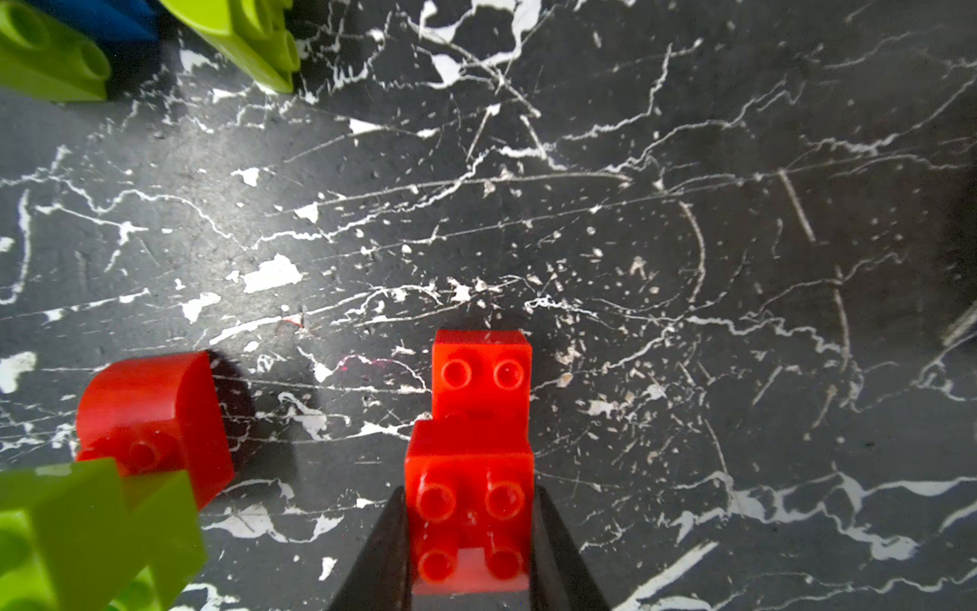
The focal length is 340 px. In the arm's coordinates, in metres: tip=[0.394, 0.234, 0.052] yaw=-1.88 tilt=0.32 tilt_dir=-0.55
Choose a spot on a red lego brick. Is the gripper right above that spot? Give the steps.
Red lego brick: at (471, 508)
Going straight down, the gripper lands at: (476, 505)
Gap right in the image ≈ -0.002 m
Gap up in the image ≈ 0.009 m
Image right, in the arm's axes = (cos(yaw), sin(yaw)) = (cos(-1.88), sin(-1.88)) = (-0.304, -0.953)
Image up, in the arm's axes = (-sin(yaw), cos(yaw)) = (0.953, -0.304)
Move = gap right × image right + gap up × image up = -0.002 × (-0.304, -0.953) + 0.009 × (0.953, -0.304) = (0.009, -0.001) m
Target = tip + move = (0.394, 0.234) + (0.009, -0.001) = (0.403, 0.233) m
Distance to move = √(0.009² + (-0.001)²) = 0.009 m
Lined up (within 0.02 m)? 0.009 < 0.02, so yes
